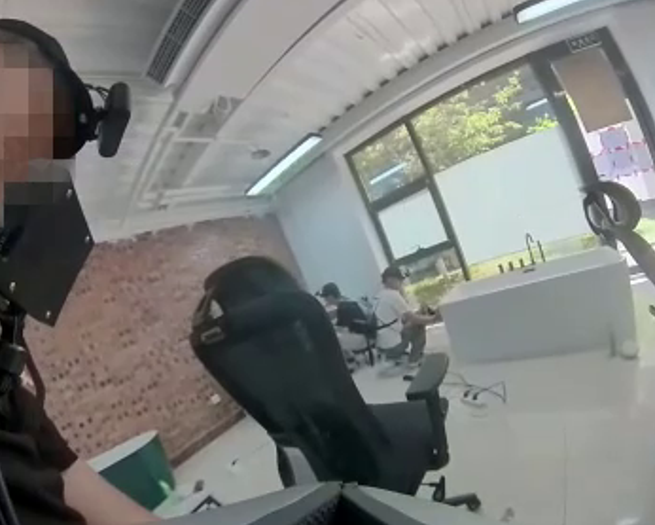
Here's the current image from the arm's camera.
Q1. does the point at <211, 120> sit closer to the lens than the point at <371, 88> does
A) Yes B) No
A1. A)

Q2. At what distance from the camera does the point at <307, 141> appear?
A) 14.7 ft B) 25.8 ft
A2. A)

Q3. Can you tell how far the point at <576, 336> is from the camera?
A) 10.8 ft B) 7.4 ft C) 15.8 ft D) 23.0 ft
A3. B)

